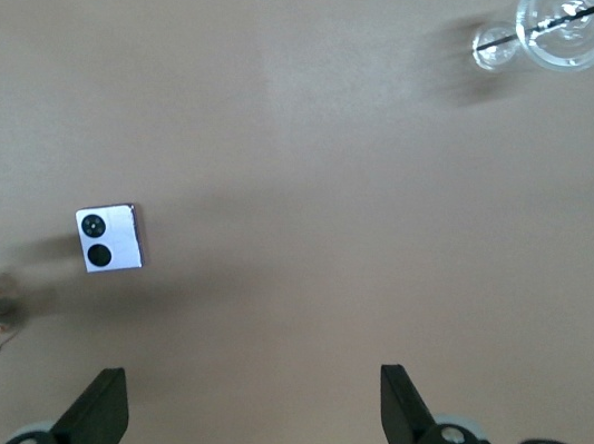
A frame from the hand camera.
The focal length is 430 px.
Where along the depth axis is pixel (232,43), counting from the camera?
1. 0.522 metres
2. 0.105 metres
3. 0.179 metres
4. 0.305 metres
1. 0.522 metres
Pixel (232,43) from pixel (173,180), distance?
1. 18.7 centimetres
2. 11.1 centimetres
1. 18.7 centimetres
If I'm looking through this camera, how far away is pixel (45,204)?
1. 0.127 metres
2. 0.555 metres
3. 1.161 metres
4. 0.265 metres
2. 0.555 metres
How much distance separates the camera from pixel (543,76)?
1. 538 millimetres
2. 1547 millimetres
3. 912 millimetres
1. 538 millimetres
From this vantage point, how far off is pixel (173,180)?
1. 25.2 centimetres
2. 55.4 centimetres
2. 55.4 centimetres
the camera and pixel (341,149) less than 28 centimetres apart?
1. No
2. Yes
1. No
